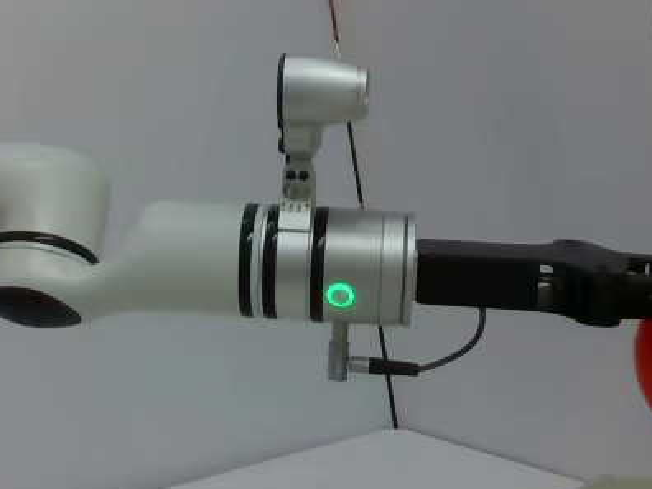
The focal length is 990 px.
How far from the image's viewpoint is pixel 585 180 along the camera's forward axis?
717 millimetres

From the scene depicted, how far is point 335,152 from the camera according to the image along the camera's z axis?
38.82 inches

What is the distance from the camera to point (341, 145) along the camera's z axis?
98.9 centimetres

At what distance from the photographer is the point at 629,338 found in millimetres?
707

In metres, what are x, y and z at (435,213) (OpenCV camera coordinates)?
(0.096, -0.028, 0.889)

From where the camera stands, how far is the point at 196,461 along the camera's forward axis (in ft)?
3.041

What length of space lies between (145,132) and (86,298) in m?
0.451

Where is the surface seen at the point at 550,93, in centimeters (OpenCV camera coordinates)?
(16.1, -10.9, 73.3)

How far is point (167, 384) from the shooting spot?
915 mm

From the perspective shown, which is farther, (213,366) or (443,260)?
(213,366)

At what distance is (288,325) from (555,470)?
0.289 meters

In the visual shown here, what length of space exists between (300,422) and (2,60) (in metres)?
0.436

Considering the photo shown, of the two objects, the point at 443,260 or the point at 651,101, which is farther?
the point at 651,101

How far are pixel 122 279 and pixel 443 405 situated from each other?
20.48 inches

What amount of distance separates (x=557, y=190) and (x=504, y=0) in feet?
0.483

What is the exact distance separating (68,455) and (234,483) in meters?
0.150

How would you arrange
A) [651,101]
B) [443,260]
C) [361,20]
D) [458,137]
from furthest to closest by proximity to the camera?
[361,20], [458,137], [651,101], [443,260]

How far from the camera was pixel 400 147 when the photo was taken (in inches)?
36.20

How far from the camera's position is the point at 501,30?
2.523ft

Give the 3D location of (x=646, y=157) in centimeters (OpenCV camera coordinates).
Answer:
(20.6, -5.6, 66.4)

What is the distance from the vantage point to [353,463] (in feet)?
2.975

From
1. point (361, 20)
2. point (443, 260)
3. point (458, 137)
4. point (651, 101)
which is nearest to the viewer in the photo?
point (443, 260)
